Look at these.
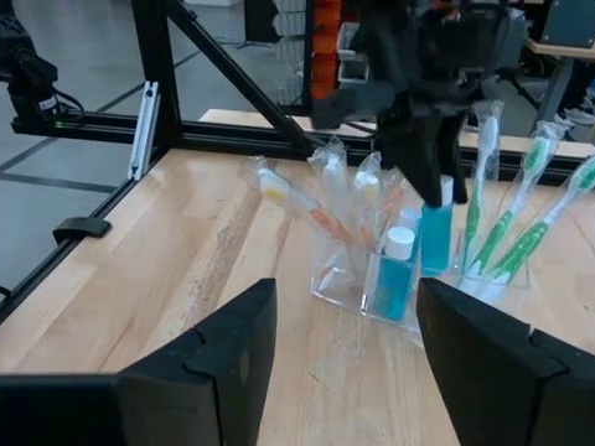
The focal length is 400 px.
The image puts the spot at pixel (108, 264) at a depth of 42.7 centimeters.
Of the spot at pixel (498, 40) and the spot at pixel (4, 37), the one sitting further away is the spot at pixel (4, 37).
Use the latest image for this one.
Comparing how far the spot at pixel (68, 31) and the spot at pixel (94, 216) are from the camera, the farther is the spot at pixel (68, 31).
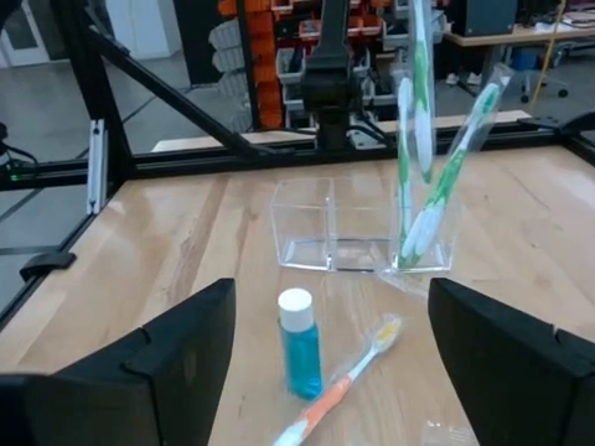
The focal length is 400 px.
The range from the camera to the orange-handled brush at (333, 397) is 29.1 centimeters.
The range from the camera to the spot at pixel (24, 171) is 68.5 centimeters.
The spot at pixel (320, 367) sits 29.1 centimeters from the camera.
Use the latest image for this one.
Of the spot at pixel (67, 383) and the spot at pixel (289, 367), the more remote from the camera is the spot at pixel (289, 367).
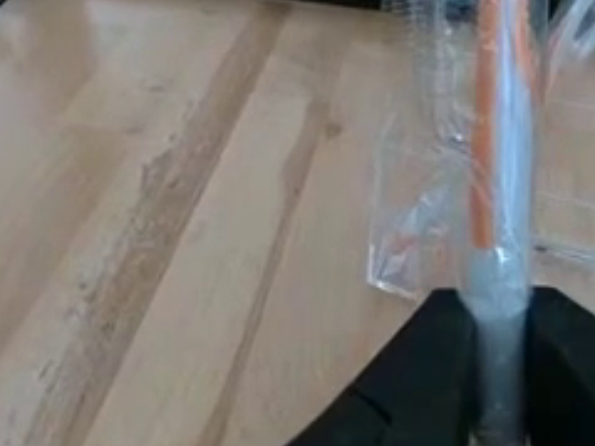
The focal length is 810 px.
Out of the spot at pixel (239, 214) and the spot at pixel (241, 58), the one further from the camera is the spot at pixel (241, 58).
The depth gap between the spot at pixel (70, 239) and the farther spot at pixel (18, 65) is 11.1 centimeters.
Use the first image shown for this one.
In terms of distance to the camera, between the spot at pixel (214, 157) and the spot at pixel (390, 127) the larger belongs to the spot at pixel (214, 157).
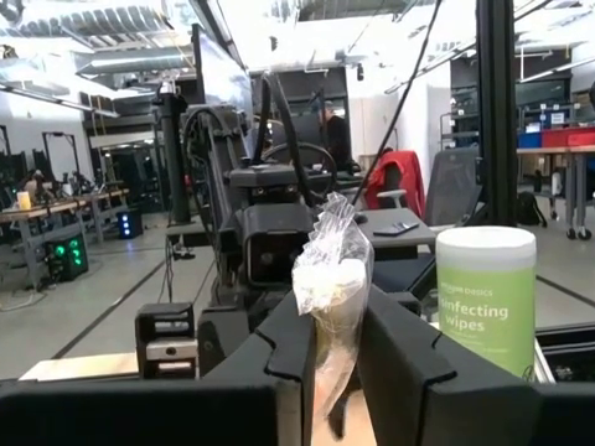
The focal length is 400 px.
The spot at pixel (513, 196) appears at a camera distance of 51.8 centimeters.
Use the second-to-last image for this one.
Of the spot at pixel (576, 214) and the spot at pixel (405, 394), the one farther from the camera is the spot at pixel (576, 214).
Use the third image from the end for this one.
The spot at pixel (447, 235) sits 44.5 centimeters from the camera.
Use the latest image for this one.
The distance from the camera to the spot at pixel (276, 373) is 6.0 centimeters.
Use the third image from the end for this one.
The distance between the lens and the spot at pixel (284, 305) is 25.7 centimeters.
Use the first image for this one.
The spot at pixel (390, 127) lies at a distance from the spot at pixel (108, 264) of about 31.8 centimeters.
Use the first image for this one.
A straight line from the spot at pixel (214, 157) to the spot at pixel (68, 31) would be 440.2 centimeters long.
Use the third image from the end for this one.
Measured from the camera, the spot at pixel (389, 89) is 219.1 centimeters away.
